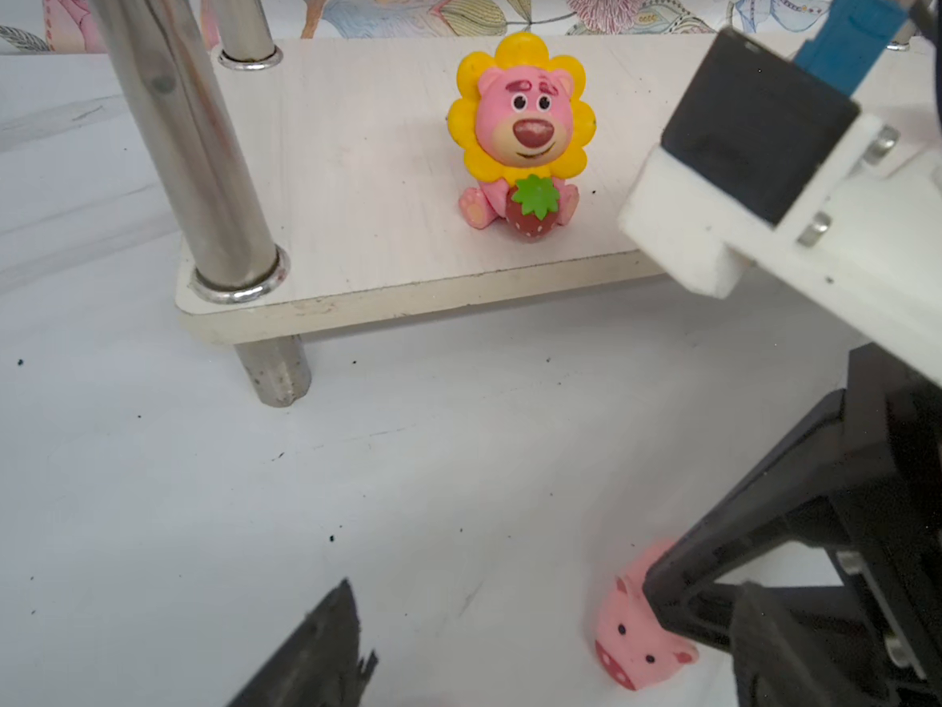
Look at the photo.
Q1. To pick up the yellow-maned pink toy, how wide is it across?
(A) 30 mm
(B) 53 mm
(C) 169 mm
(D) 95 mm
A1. (B)

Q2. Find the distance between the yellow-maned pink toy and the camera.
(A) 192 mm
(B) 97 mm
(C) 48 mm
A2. (A)

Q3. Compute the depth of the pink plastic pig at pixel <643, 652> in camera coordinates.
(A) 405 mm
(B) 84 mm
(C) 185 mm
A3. (C)

